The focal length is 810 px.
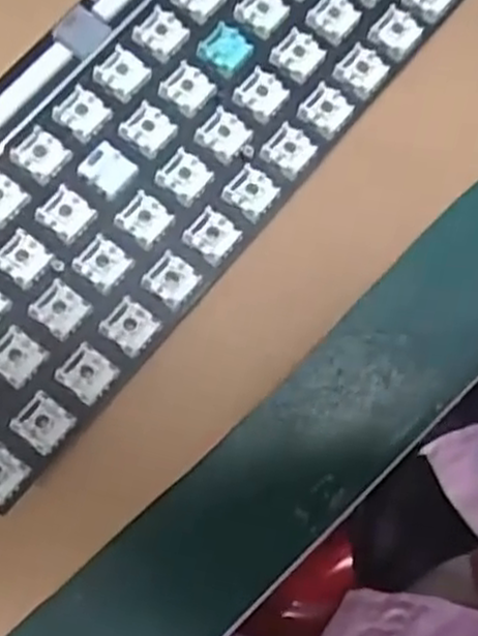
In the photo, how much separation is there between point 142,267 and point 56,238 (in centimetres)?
2.7

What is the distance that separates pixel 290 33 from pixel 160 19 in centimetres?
4.2

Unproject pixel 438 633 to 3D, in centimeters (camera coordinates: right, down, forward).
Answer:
(6.2, 9.8, 24.4)

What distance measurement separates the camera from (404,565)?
416mm

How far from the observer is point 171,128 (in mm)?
262

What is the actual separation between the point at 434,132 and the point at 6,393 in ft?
0.557

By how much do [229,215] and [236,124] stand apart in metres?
0.031

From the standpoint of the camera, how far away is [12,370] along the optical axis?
236 mm

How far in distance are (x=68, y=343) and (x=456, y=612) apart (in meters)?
0.147

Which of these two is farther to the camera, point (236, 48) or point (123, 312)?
point (236, 48)

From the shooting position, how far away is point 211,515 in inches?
9.59

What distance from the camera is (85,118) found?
0.261m

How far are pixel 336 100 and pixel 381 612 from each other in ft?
0.557

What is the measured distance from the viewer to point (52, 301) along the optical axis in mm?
242

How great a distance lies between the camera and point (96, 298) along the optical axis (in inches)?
9.71

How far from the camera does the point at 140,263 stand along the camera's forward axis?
0.250 metres

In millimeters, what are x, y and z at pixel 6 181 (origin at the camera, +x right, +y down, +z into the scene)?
(-71, -41, 253)

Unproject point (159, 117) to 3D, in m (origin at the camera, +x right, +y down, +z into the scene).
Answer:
(-0.025, -0.062, 0.262)

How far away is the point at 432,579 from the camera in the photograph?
40.2 centimetres

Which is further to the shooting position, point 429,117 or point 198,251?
point 429,117
